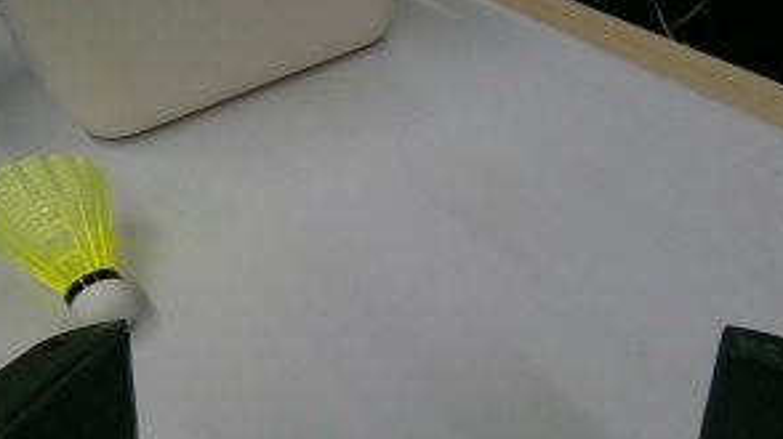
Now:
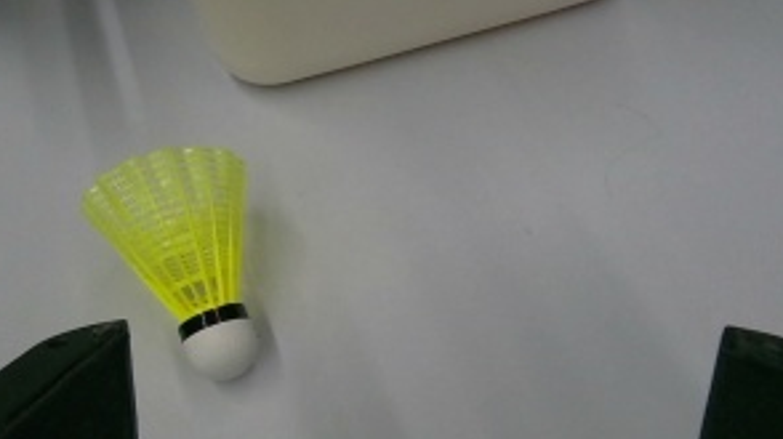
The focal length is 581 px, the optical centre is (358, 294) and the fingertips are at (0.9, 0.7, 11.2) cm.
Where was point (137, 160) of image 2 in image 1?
[9, 167]
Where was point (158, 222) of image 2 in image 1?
[35, 212]
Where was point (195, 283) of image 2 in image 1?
[73, 256]
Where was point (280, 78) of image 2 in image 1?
[131, 129]
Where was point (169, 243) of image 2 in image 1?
[46, 227]
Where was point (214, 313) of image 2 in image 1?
[92, 276]
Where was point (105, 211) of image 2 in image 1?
out of view
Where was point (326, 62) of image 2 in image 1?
[166, 110]
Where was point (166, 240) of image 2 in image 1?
[43, 226]
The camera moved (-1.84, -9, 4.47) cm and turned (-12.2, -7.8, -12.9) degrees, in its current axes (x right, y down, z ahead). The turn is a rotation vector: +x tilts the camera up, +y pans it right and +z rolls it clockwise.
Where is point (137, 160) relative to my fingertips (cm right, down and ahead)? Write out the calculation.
Match in image 1: (9, 167)
Lens distortion: small
Without the rotation = (9, 167) rotated by (12.2, 7.8, 12.9) degrees = (135, -26)
Disparity in y = -26 - 160 = -186 px
Pixels from centre = -26 - 294 = -320 px
Depth = (focal length * move down - pixels from centre * move ahead) / disparity = (581 * (-9) - (-320) * 4.47) / (-186) = (-5229 - (-1430.4)) / (-186) = -3798.6 / (-186) = 20.4 cm
Right of the camera = (x - centre x) * depth / focal length = (137 - 358) * 20.4 / 581 = -7.8 cm
Down from the camera = (y - centre y) * depth / focal length = (160 - 294) * 20.4 / 581 = -4.7 cm
Offset = (right, down, depth) - fingertips = (-7.8, -4.7, 20.4) - (0.9, 0.7, 11.2) = (-8.7, -5.4, 9.2) cm
Between the fingers? no
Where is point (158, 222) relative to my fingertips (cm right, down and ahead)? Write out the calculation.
Match in image 1: (35, 212)
Lens distortion: small
Without the rotation = (35, 212) rotated by (12.2, 7.8, 12.9) degrees = (154, 27)
Disparity in y = 27 - 222 = -195 px
Pixels from centre = 27 - 294 = -267 px
Depth = (focal length * move down - pixels from centre * move ahead) / disparity = (581 * (-9) - (-267) * 4.47) / (-195) = (-5229 - (-1193.49)) / (-195) = -4035.51 / (-195) = 20.7 cm
Right of the camera = (x - centre x) * depth / focal length = (158 - 358) * 20.7 / 581 = -7.1 cm
Down from the camera = (y - centre y) * depth / focal length = (222 - 294) * 20.7 / 581 = -2.6 cm
Offset = (right, down, depth) - fingertips = (-7.1, -2.6, 20.7) - (0.9, 0.7, 11.2) = (-8.0, -3.3, 9.5) cm
Between the fingers? no
